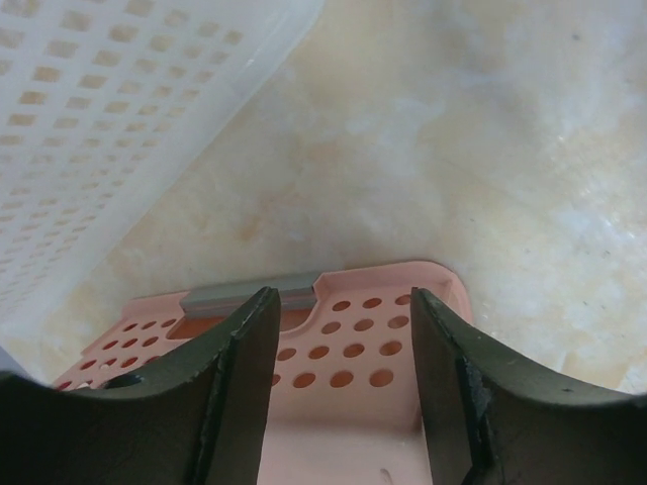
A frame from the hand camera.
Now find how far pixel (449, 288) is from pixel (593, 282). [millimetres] 57 millimetres
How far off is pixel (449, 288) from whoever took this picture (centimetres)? 18.9 centimetres
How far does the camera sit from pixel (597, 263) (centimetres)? 16.6 centimetres
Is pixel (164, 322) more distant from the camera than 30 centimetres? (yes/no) No
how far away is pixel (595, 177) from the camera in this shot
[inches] 6.1 inches
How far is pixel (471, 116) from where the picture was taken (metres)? 0.161 metres
